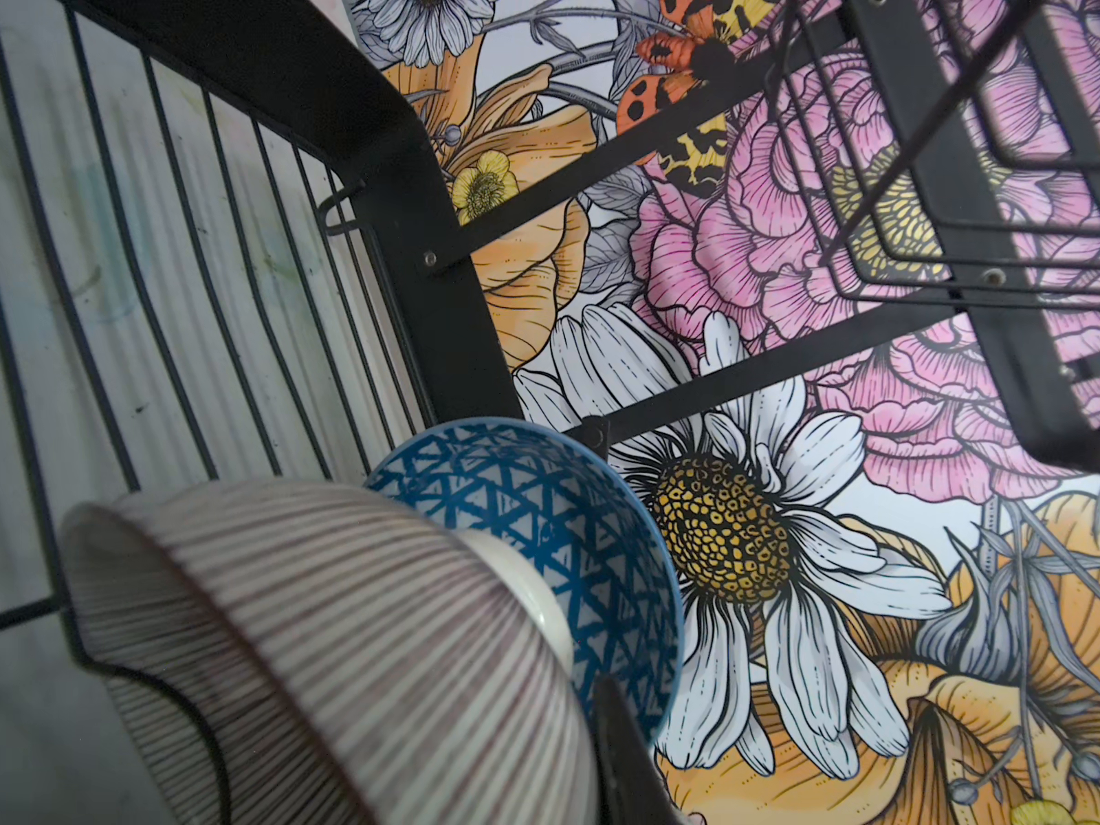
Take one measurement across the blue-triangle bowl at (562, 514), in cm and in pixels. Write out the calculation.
Real size ≈ 9.8 cm
Opposite edges: (440, 425), (679, 676)
Size in pixels = √((679 − 440)² + (676 − 425)²) = 347 px
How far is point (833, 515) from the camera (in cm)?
29.6
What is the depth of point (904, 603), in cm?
28.8
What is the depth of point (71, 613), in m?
0.09
